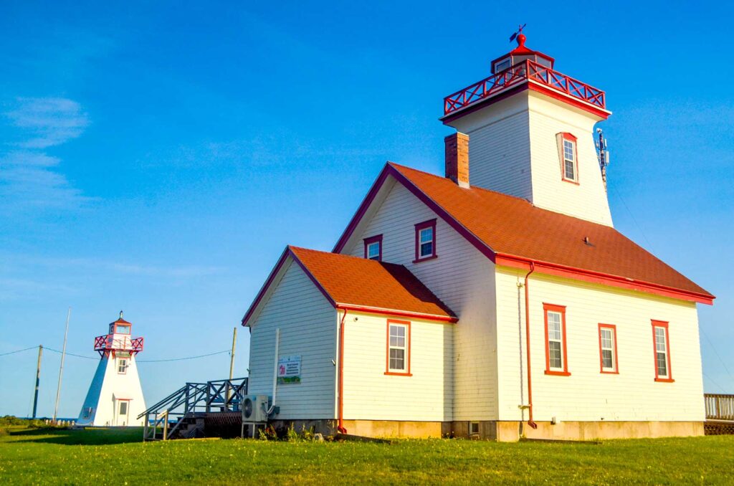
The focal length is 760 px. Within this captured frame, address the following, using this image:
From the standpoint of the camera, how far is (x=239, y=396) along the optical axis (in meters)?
25.5

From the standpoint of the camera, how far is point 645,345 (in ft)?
89.7

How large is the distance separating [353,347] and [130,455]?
6566 millimetres

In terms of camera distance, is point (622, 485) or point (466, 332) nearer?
point (622, 485)

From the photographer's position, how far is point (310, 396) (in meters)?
21.9

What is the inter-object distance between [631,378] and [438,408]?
7.84 meters

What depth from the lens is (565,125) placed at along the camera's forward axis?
3338 centimetres

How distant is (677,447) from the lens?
20.8 meters

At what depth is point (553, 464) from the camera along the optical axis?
51.5ft

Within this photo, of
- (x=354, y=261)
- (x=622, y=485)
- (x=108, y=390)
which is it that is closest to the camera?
(x=622, y=485)

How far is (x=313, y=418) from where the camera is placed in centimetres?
2150

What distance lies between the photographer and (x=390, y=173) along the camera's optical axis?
1080 inches

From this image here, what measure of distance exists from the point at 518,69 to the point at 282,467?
2405 cm

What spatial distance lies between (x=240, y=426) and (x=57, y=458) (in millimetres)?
6764

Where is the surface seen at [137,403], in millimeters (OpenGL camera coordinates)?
(-17618, -12341, -58375)

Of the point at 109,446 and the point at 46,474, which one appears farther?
the point at 109,446

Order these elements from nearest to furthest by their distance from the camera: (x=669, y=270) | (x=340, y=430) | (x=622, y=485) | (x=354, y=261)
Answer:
(x=622, y=485) → (x=340, y=430) → (x=354, y=261) → (x=669, y=270)

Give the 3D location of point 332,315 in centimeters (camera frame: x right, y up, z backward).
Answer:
(-97, -206, -2159)

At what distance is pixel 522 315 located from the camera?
2339cm

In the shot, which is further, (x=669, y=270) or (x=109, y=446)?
(x=669, y=270)

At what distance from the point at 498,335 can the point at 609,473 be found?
7.86 metres

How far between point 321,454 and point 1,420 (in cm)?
3677

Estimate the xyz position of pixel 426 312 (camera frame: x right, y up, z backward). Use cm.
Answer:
(180, -210, -2311)
